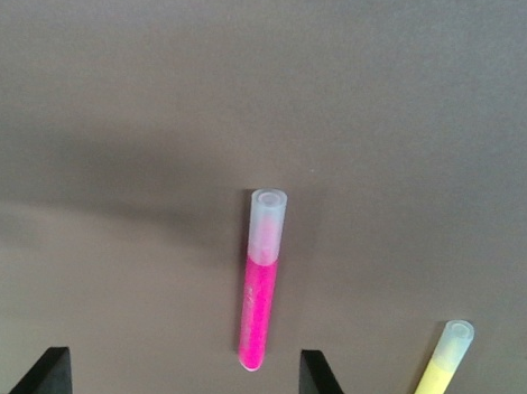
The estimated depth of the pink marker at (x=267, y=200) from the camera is 19.8 cm.
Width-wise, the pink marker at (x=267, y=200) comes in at 1.5 cm.
